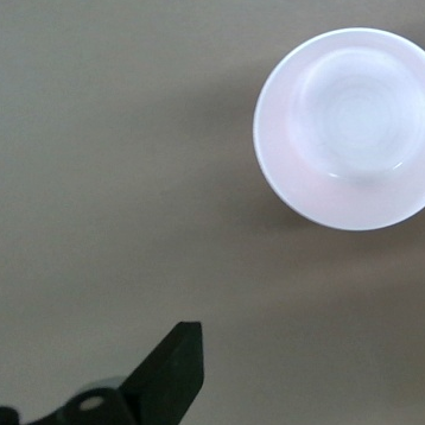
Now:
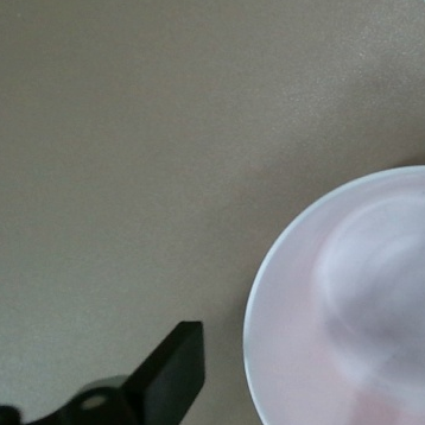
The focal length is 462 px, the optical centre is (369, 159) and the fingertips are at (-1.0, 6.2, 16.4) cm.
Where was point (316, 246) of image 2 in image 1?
[309, 61]
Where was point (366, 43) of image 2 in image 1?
out of view
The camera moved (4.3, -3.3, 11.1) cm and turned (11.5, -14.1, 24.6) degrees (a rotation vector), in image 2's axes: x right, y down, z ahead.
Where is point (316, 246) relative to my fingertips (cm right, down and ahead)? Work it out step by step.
In image 1: (309, 61)
Lens distortion: small
With the camera's turn undone = (309, 61) rotated by (-11.5, 14.1, -24.6) degrees = (405, 162)
Parallax in x = 405 − 316 = 89 px
Pixels from centre = 405 − 369 = 36 px
Depth = (focal length × move right − pixels from centre × move ahead) / parallax = (462 × 4.3 − 36 × 11.1) / 89 = (1986.6 − 399.6) / 89 = 1587 / 89 = 17.8 cm
Right of the camera = (x − centre x) × depth / focal length = (316 − 369) × 17.8 / 462 = -2.0 cm
Down from the camera = (y − centre y) × depth / focal length = (246 − 159) × 17.8 / 462 = 3.4 cm
Offset = (right, down, depth) − fingertips = (-2.0, 3.4, 17.8) − (-1.0, 6.2, 16.4) = (-1.0, -2.8, 1.4) cm
Would closing now pinch that exact spot? no
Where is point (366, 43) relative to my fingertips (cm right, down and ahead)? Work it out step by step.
In image 1: out of view, so can't triangulate
Estimated depth ≈ 17.6 cm
Right of the camera = (x − centre x) × depth / focal length = (366 − 369) × 17.6 / 462 = -0.1 cm
Down from the camera = (y − centre y) × depth / focal length = (43 − 159) × 17.6 / 462 = -4.4 cm
Offset = (right, down, depth) − fingertips = (-0.1, -4.4, 17.6) − (-1.0, 6.2, 16.4) = (0.9, -10.6, 1.2) cm
Would closing now pinch that exact spot? no
